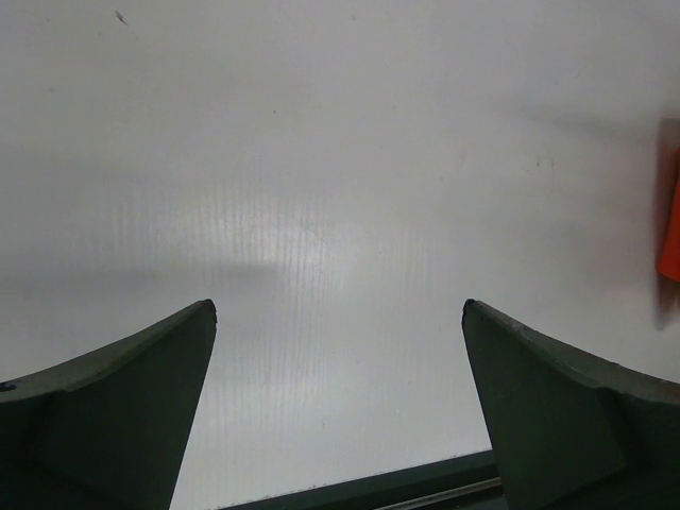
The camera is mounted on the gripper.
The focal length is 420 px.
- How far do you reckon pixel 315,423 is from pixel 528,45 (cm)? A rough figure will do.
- 32 cm
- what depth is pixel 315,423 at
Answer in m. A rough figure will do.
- 0.27 m
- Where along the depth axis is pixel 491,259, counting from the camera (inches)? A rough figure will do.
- 12 in
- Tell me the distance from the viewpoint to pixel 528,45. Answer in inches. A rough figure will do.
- 12 in
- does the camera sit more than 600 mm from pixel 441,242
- No
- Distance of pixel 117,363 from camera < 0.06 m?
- No
